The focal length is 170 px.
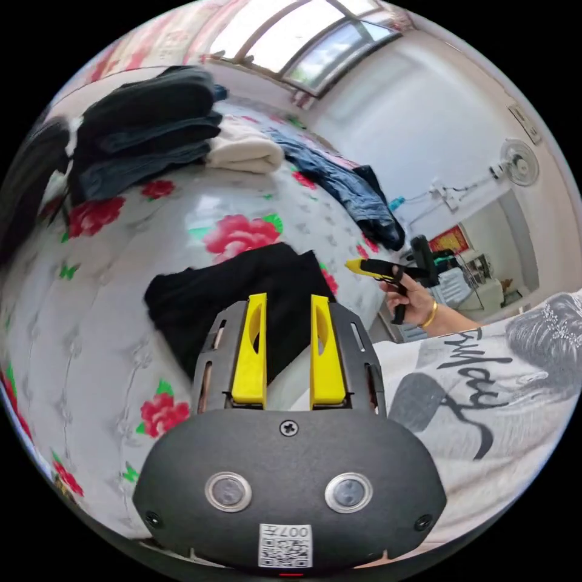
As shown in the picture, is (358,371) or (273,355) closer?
(358,371)

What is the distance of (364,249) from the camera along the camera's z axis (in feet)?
1.912

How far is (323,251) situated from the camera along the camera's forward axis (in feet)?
1.368

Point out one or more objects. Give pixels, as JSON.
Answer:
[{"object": "flowered bed", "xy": [91, 314]}, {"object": "black pants", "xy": [242, 288]}]

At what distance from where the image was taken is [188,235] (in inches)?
9.43

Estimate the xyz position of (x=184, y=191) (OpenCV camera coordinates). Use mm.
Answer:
(-217, -208, 265)

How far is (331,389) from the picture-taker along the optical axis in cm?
6.4

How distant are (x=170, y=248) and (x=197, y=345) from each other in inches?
6.04

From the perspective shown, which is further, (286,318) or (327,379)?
(286,318)

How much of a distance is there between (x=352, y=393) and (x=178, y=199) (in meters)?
0.380

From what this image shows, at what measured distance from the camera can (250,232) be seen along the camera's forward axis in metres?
0.312

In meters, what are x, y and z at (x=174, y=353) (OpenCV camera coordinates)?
(-0.142, 0.070, 0.170)

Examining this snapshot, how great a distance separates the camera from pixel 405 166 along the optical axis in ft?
3.481

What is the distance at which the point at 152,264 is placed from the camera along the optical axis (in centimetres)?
19.2

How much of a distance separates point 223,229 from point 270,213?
0.133 m

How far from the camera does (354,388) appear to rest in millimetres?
64

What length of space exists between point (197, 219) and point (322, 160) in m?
0.745

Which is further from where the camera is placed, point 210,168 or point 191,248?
point 210,168
